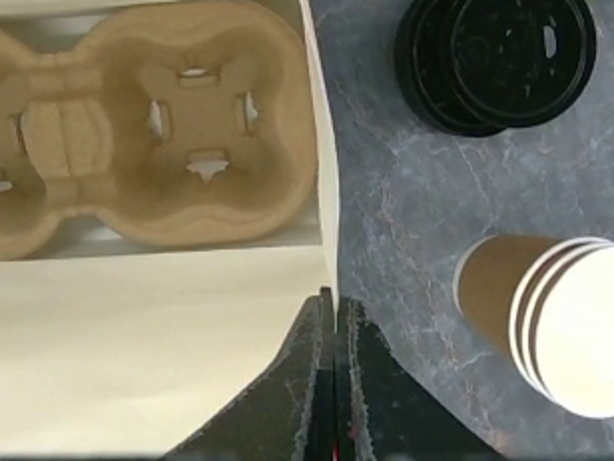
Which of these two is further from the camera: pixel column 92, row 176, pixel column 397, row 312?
pixel column 397, row 312

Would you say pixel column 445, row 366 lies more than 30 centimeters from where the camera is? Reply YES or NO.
YES.

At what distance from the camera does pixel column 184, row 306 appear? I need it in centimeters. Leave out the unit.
32.0

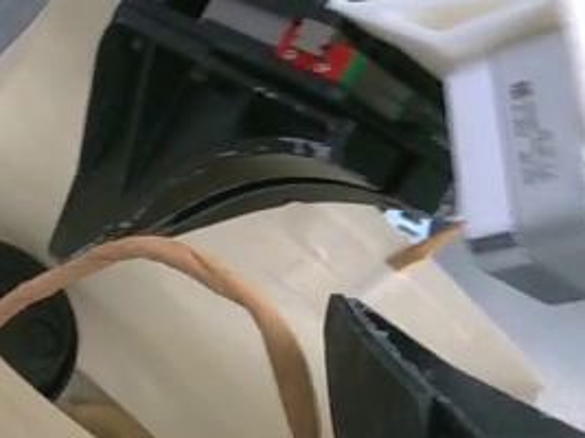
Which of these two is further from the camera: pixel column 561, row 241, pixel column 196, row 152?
pixel column 196, row 152

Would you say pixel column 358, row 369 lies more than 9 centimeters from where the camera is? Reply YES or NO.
YES.

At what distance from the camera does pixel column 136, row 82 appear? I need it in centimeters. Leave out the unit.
25.1

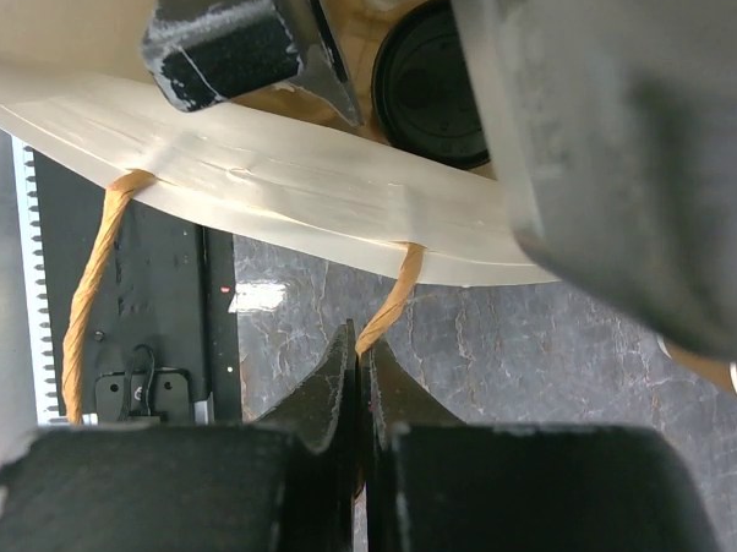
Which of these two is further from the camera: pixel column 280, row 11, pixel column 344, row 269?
pixel column 344, row 269

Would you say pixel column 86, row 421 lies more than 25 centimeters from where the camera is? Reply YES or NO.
YES.

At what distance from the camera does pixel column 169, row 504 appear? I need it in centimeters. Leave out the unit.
3.1

